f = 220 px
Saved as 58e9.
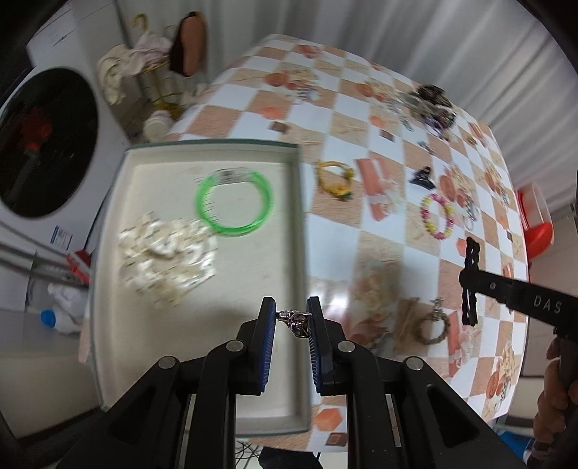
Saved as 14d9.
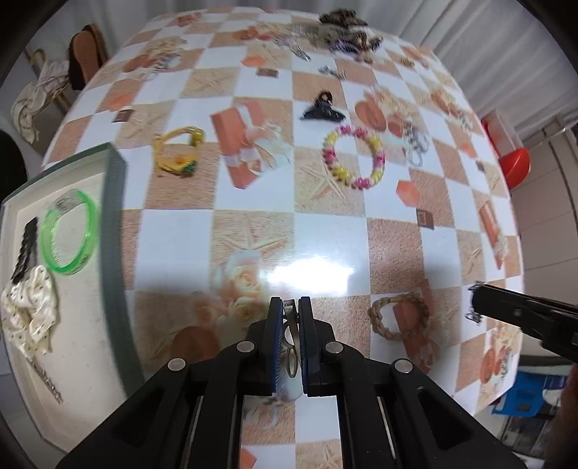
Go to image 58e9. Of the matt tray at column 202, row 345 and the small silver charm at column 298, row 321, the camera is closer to the small silver charm.
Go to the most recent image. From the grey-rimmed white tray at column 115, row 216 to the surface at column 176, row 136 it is 9 cm.
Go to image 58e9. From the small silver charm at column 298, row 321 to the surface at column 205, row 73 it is 103 cm.
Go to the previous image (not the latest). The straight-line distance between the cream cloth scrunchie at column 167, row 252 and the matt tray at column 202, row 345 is 9 cm.
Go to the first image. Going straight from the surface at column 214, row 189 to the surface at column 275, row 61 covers 33 cm.
